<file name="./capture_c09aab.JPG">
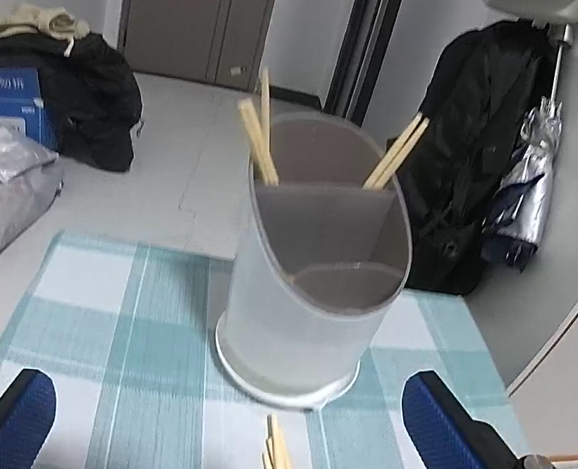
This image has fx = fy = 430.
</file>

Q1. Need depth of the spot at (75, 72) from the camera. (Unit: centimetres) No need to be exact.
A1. 108 cm

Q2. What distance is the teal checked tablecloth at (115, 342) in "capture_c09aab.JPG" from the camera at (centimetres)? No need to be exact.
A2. 30 cm

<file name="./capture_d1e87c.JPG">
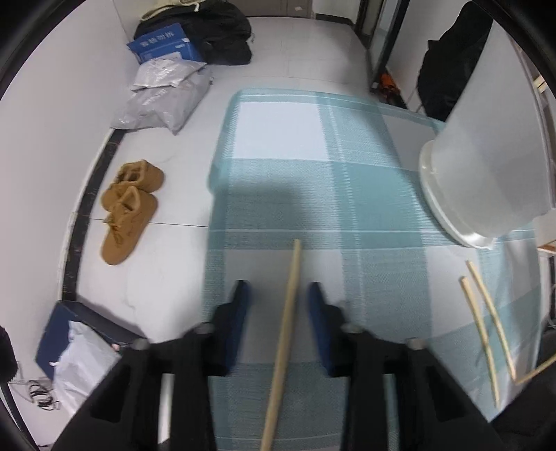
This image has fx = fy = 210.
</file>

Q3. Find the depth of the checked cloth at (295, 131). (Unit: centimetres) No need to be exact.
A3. 16 cm

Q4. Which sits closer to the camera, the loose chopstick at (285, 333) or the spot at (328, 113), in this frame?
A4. the loose chopstick at (285, 333)

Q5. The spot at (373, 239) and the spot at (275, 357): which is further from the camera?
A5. the spot at (373, 239)

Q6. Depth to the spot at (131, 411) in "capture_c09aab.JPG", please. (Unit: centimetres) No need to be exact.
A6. 25 cm

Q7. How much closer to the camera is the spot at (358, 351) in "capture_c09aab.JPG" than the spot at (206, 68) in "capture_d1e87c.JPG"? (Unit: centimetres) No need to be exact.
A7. 44 cm

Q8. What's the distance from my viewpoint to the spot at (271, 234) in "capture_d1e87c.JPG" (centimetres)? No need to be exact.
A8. 14 cm

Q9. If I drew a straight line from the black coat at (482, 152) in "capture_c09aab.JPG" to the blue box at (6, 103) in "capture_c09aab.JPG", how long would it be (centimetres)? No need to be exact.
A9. 119 cm

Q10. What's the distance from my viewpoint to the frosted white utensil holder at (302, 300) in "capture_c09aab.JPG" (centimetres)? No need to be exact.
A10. 24 cm

